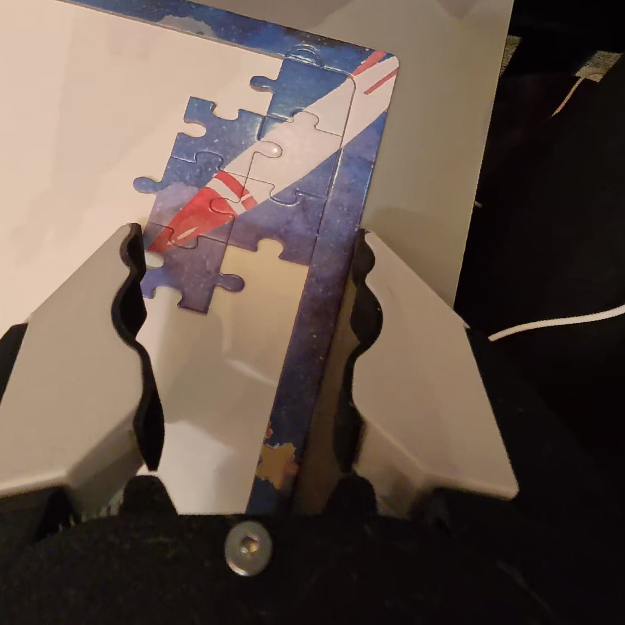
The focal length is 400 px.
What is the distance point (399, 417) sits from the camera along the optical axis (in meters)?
0.076

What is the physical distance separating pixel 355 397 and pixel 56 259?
122 mm

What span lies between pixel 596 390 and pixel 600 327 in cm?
1.9

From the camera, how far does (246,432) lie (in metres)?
0.141

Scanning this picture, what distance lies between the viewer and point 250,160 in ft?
0.494

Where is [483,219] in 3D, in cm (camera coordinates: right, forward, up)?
(6.8, 17.3, 3.9)

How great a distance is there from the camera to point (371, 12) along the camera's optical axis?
0.543ft

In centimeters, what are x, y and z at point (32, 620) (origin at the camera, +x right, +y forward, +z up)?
(-3.1, 4.4, -3.3)

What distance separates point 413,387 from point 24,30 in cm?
19.8

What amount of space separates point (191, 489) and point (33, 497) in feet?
0.280

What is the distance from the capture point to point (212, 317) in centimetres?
14.3

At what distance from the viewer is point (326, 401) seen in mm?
146

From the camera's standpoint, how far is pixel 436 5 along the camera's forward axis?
170 mm

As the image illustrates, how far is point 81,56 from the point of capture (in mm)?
144

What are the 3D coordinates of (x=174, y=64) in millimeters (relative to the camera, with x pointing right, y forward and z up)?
(-57, 150, 101)

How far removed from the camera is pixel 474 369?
0.286 ft
